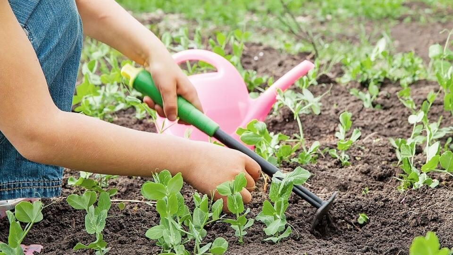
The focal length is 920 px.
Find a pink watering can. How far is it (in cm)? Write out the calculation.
Location: (229, 95)
Edges: (158, 117), (312, 66)
Span in the image = sqrt((312 - 158)**2 + (117 - 66)**2) = 162 px
Real span ~ 25.8 cm
Depth = focal length * real span / span in the image = 920 * 25.8 / 162 = 146.5 cm
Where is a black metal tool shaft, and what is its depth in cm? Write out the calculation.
Location: (274, 170)
Edges: (215, 131), (328, 208)
Span in the image = sqrt((328 - 215)**2 + (208 - 131)**2) = 137 px
Real span ~ 17.8 cm
Depth = focal length * real span / span in the image = 920 * 17.8 / 137 = 119.5 cm
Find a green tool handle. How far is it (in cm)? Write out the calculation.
Location: (154, 94)
Edges: (122, 68), (214, 131)
Span in the image = sqrt((214 - 122)**2 + (131 - 68)**2) = 112 px
Real span ~ 15.8 cm
Depth = focal length * real span / span in the image = 920 * 15.8 / 112 = 129.8 cm
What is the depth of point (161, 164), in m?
1.11
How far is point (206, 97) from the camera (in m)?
1.46
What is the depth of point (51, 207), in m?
1.25
